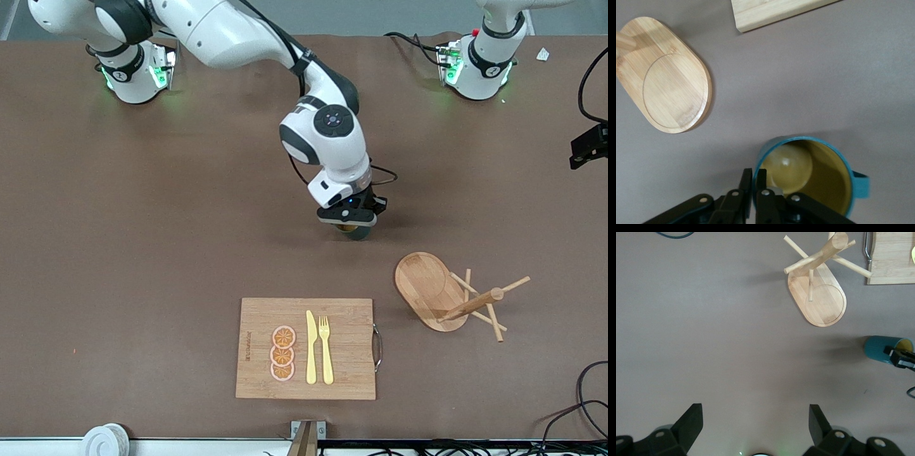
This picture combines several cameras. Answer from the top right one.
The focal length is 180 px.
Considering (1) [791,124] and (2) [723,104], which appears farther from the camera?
(2) [723,104]

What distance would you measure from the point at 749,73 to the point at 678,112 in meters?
0.125

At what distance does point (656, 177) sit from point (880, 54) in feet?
1.245

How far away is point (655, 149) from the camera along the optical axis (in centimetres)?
30.1

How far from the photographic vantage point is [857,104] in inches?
8.70

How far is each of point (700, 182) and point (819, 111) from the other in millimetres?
211

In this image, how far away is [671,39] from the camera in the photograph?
27.2 cm

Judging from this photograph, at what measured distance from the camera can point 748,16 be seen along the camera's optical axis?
0.801 ft

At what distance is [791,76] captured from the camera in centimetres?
24.2

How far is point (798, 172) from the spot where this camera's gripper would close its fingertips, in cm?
8.0

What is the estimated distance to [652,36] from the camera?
0.918ft

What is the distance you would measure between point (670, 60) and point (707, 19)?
85 millimetres

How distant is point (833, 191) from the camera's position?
0.558 ft

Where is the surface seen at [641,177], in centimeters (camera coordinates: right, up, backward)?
(-21.8, -11.3, -31.2)

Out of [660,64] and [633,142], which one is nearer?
[660,64]

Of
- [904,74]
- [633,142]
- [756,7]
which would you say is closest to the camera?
[904,74]

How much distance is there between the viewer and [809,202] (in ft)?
0.342

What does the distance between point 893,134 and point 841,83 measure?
8.5 cm

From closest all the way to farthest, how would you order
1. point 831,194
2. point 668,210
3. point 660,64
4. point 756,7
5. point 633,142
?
point 668,210
point 831,194
point 756,7
point 660,64
point 633,142

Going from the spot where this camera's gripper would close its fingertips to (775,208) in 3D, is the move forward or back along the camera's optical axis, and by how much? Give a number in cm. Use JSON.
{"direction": "back", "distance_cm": 6.9}

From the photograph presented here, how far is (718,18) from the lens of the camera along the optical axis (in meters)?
0.266

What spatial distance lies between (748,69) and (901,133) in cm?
20.8

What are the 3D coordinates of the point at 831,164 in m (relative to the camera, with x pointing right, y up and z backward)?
(0.065, -0.052, -0.180)

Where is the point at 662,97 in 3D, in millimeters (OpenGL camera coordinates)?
(-163, 24, -281)

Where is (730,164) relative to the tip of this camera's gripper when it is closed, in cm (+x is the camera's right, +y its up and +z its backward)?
(-4.3, -1.7, -10.5)

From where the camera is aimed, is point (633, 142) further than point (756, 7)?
Yes

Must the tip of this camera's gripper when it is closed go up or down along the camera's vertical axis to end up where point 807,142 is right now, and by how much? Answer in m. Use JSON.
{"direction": "up", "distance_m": 0.024}
